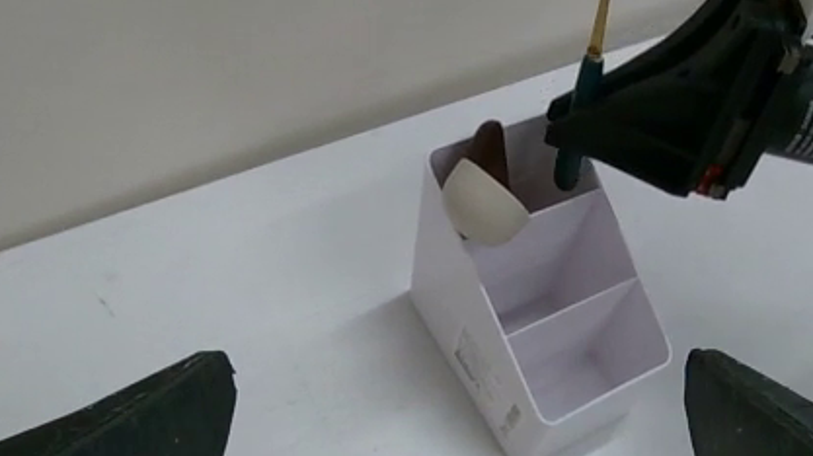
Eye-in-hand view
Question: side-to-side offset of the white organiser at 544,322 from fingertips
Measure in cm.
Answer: 4.0 right

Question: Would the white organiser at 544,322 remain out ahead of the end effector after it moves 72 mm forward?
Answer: Yes

